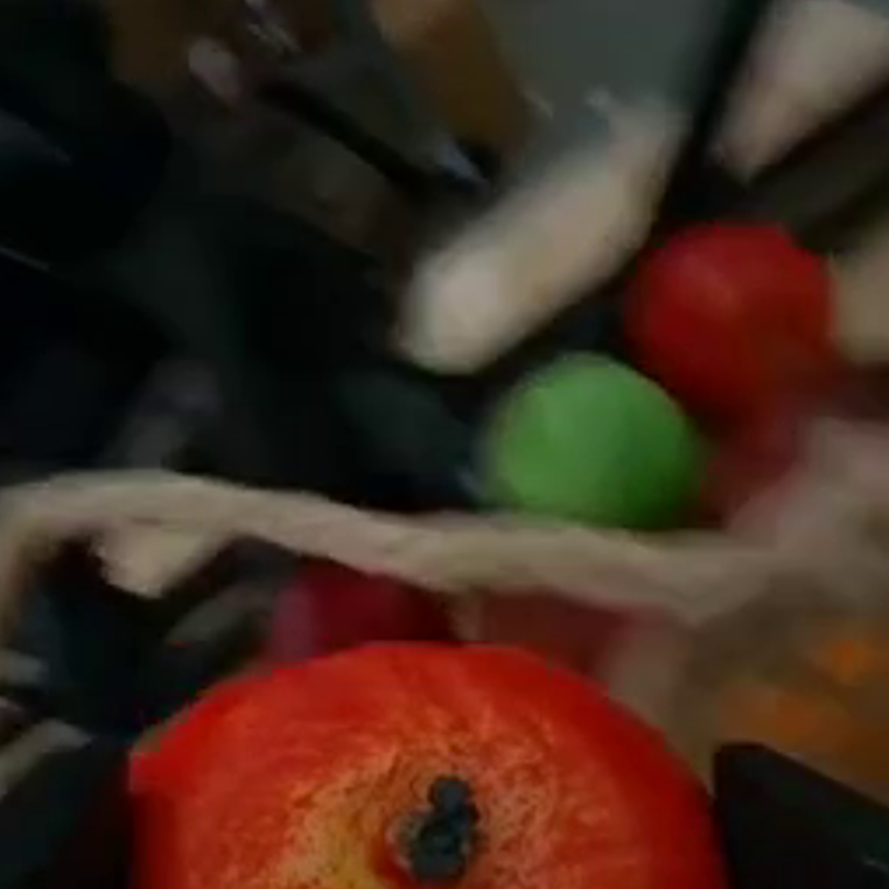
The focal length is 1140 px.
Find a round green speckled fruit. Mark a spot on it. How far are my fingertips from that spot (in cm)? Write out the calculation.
Where the fingertips would meet: pixel (443, 806), depth: about 11.0 cm
Round green speckled fruit: pixel (589, 442), depth: about 45.0 cm
Ahead = object depth - fingertip depth = 45.0 - 11.0 = 34.0 cm
Right of the fingertips: about 9.0 cm
Down from the fingertips: about -8.5 cm
Straight-line distance = sqrt(ahead^2 + right^2 + down^2) = sqrt(34.0^2 + 9.0^2 + (-8.5)^2) = 36.2 cm
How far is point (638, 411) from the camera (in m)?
0.453
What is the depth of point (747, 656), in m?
0.194
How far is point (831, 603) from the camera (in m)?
0.179
